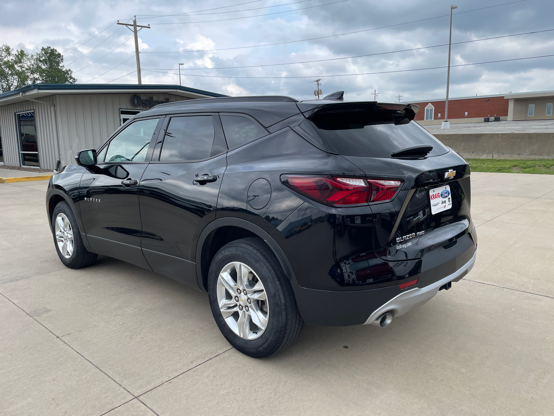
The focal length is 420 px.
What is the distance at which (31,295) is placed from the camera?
154 inches

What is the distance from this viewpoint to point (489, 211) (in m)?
7.15

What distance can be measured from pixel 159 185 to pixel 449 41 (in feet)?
135

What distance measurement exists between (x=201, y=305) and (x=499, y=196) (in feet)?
24.2

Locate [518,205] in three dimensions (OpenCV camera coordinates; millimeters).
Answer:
(4413, -48, 7629)

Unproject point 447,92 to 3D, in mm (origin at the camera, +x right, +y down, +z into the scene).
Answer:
(15435, -10505, 37812)

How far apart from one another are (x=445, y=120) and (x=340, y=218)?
40.0m

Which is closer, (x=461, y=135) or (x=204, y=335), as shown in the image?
(x=204, y=335)

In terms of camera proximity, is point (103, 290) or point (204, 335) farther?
point (103, 290)

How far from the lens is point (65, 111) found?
1641 cm

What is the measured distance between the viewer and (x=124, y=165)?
12.3ft

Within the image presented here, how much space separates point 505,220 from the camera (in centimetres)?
648

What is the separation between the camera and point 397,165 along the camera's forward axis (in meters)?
2.43

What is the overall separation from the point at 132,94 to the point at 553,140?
639 inches

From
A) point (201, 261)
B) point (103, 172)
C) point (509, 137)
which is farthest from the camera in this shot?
point (509, 137)

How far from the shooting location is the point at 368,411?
226 cm

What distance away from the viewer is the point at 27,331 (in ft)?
10.5

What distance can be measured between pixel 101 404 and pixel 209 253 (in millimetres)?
1161

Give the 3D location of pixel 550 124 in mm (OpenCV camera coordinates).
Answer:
(22662, -6932, 34562)

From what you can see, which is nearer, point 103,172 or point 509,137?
point 103,172

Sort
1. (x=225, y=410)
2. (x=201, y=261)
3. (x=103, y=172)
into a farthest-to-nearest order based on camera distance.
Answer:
(x=103, y=172) → (x=201, y=261) → (x=225, y=410)

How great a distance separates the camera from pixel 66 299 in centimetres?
381

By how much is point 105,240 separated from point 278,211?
7.60 ft
